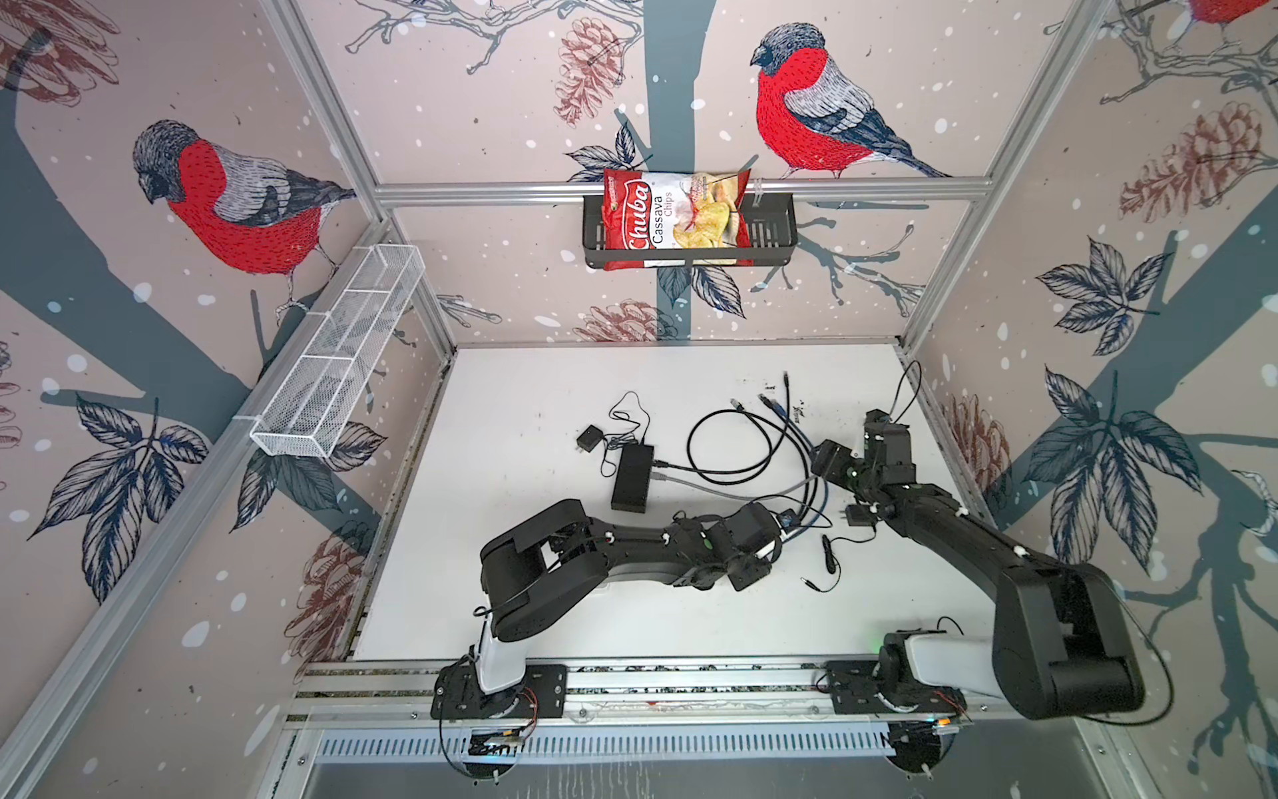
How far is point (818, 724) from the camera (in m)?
0.718
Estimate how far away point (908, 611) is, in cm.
82.1
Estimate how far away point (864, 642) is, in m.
0.796
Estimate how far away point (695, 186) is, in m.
0.884
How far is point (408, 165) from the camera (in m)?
0.941
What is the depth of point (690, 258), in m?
0.933
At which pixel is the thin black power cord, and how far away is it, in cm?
(638, 427), 106.8 cm
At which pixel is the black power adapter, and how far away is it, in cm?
(590, 438), 104.0 cm
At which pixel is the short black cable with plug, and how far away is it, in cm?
(832, 563), 86.4 cm
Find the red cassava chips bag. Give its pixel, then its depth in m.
(642, 210), 0.906 m
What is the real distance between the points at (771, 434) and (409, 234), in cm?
89.8
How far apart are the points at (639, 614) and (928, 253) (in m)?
0.987
